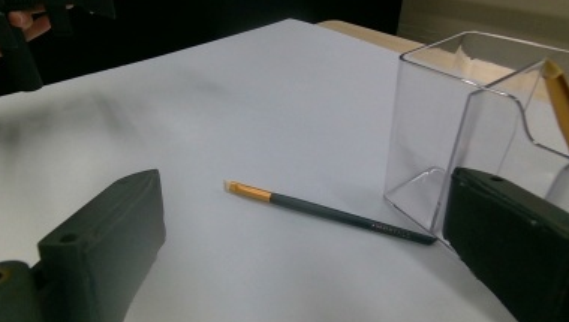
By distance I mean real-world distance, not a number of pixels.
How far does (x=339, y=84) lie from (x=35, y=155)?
32.3 centimetres

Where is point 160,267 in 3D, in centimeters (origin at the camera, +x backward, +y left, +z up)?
(-19.7, 7.6, -6.5)

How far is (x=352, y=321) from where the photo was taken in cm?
16.2

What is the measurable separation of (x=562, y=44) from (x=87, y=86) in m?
1.463

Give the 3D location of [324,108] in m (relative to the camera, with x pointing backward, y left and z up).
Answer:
(-0.332, -0.040, 0.053)

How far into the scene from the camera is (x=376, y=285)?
0.580ft

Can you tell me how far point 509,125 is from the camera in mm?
132

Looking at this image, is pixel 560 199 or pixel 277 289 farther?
pixel 277 289

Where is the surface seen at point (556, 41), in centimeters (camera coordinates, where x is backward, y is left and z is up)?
(-116.6, -95.4, 42.1)

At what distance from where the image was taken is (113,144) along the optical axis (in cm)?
31.3

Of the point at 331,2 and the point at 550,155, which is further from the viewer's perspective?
the point at 331,2

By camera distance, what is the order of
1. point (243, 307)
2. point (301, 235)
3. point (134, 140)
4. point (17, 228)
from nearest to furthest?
point (243, 307) < point (301, 235) < point (17, 228) < point (134, 140)

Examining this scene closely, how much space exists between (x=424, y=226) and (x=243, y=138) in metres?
0.170

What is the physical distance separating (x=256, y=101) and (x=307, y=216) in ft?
0.584

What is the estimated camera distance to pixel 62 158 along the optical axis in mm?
302

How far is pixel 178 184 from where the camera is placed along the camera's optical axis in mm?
257

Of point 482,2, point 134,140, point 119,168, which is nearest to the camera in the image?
point 119,168

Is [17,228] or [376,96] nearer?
[17,228]

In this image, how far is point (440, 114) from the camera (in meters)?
0.158

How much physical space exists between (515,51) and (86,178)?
1.040ft

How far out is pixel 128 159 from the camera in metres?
0.291

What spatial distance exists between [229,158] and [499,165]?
0.196 metres

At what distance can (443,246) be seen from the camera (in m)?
0.192
